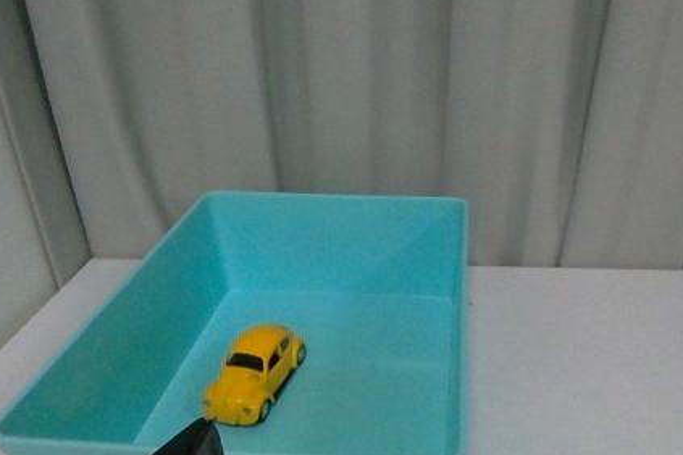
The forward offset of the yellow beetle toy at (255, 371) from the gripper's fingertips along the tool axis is 27.4 cm.
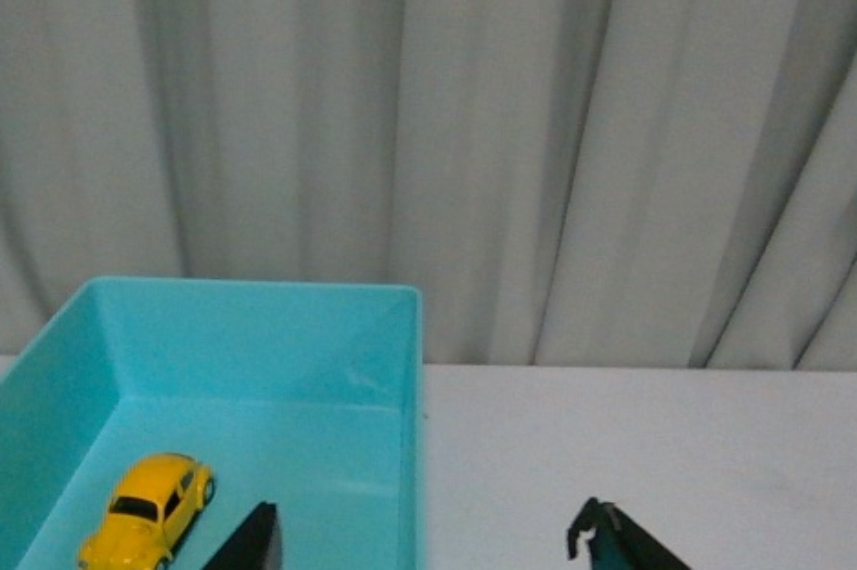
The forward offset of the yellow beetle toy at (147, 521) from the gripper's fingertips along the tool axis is 22.3 cm.
